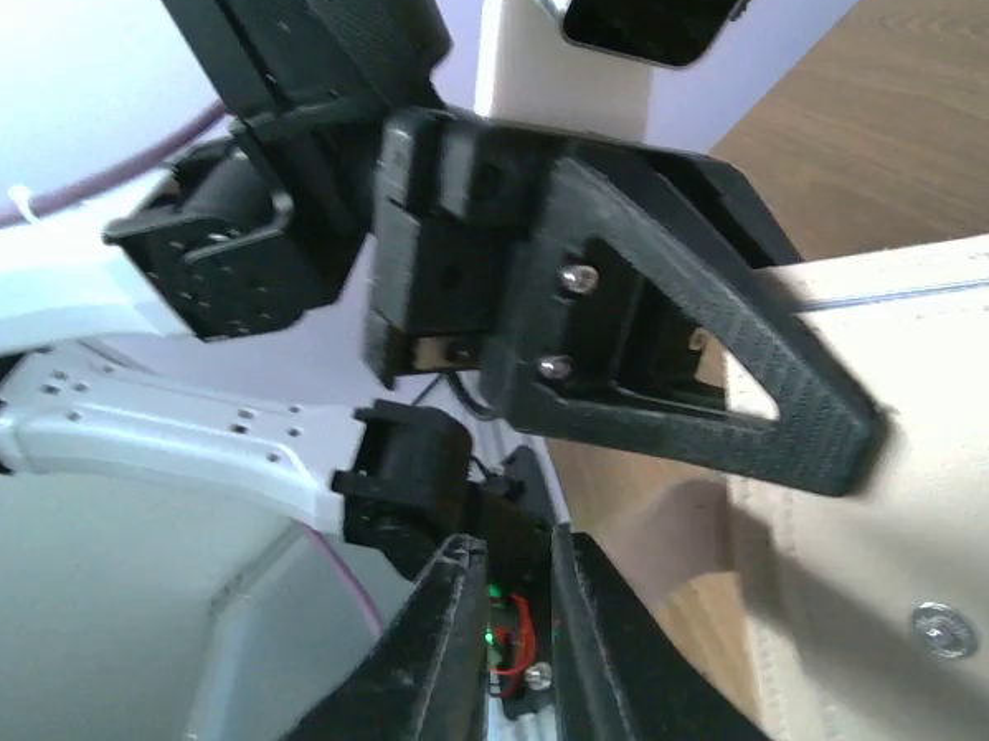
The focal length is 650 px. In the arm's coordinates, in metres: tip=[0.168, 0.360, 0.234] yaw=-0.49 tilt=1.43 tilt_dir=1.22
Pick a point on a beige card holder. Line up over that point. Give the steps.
Beige card holder: at (935, 324)
Going straight down, the gripper lands at: (751, 705)
Error right in the picture ≈ 0.064 m
Error up in the picture ≈ 0.020 m
Picture right, in the arm's axes = (cos(yaw), sin(yaw)) = (cos(-0.49), sin(-0.49)) = (0.882, -0.471)
Picture up, in the arm's axes = (-sin(yaw), cos(yaw)) = (0.471, 0.882)
Move = error right * picture right + error up * picture up = 0.064 * (0.882, -0.471) + 0.020 * (0.471, 0.882) = (0.066, -0.013) m
Goal = tip + move = (0.168, 0.360) + (0.066, -0.013) = (0.234, 0.347) m
Distance to move = sqrt(0.066^2 + (-0.013)^2) = 0.067 m
Already lined up (within 0.02 m)? 0.067 >= 0.02, so no
